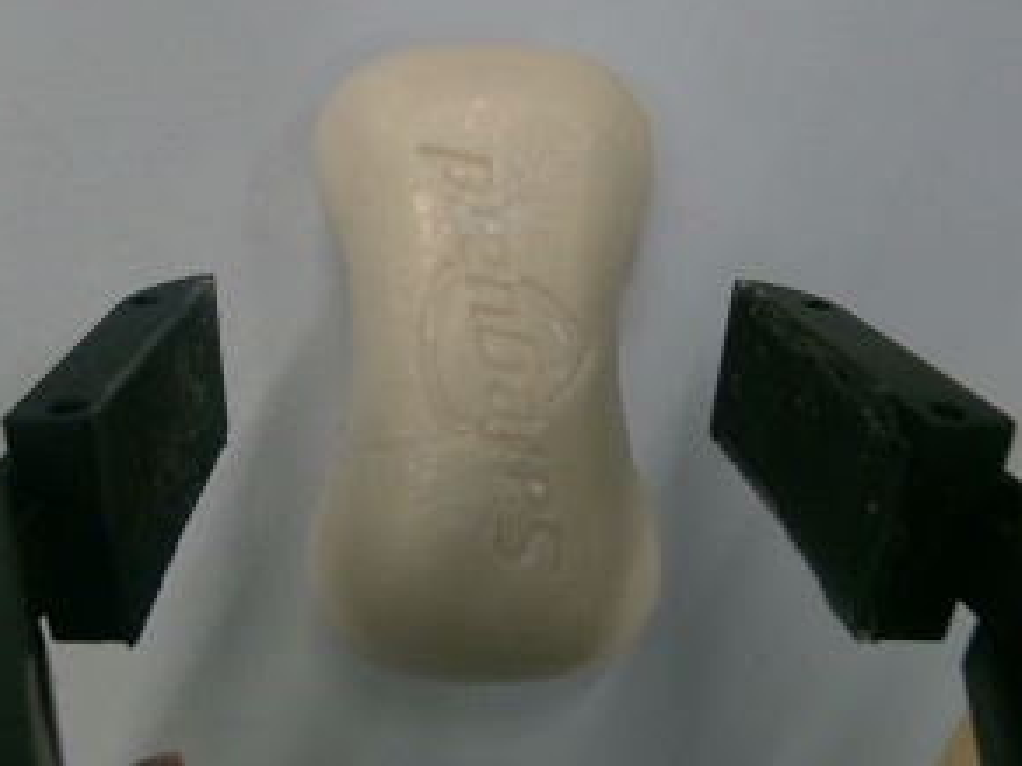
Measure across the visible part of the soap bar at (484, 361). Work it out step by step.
True size ~ 8.8 cm
Endpoints: (484, 47), (484, 676)
Apparent size = 676 - 47 = 629 px
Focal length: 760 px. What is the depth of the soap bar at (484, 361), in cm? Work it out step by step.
Distance = focal length * true size / apparent size = 760 * 8.8 / 629 = 10.6 cm
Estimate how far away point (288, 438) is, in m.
0.131
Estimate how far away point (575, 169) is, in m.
0.102
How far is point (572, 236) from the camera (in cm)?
10.2
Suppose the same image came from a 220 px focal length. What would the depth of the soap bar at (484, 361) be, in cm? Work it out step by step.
Distance = focal length * true size / apparent size = 220 * 8.8 / 629 = 3.1 cm
